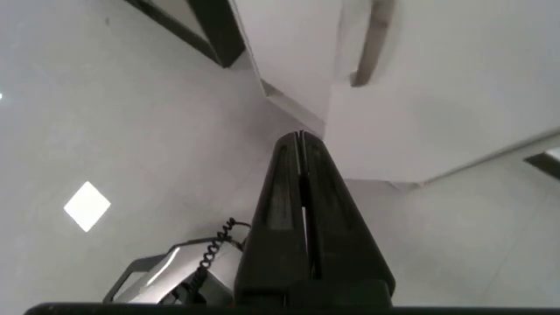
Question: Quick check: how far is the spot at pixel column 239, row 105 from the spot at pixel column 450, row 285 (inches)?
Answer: 33.1 inches

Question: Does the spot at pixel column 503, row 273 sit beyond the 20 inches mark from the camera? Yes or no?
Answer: yes

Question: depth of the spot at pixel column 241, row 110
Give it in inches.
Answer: 39.6 inches

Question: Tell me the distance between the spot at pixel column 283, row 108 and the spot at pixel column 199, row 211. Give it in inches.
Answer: 17.7 inches

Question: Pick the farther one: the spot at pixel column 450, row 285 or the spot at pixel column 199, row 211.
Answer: the spot at pixel column 199, row 211

